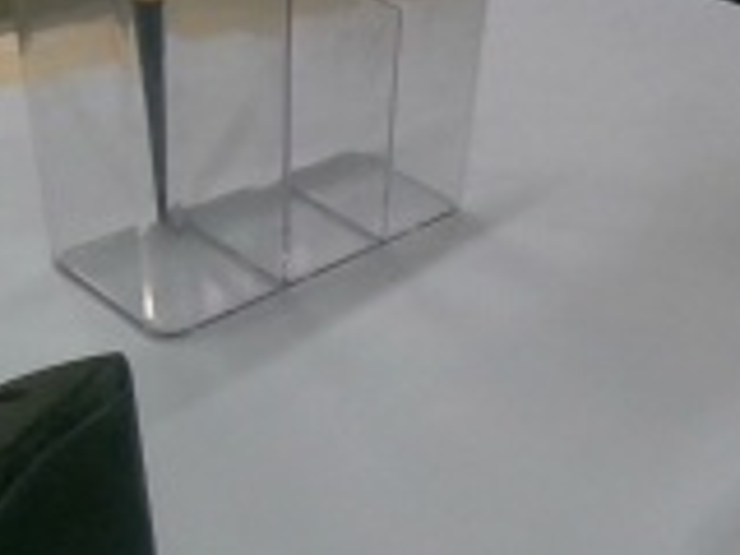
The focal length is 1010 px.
Can you tell how far pixel (122,122) is from the camera?
10.2 in
Checking: how far is pixel (104,524) from my camera right now?
3.4 in
Estimate the camera's range to pixel (409,164).
12.9 in
Can you tell how much farther the camera is from pixel (728,25) than from pixel (612,224)?
8.4 in
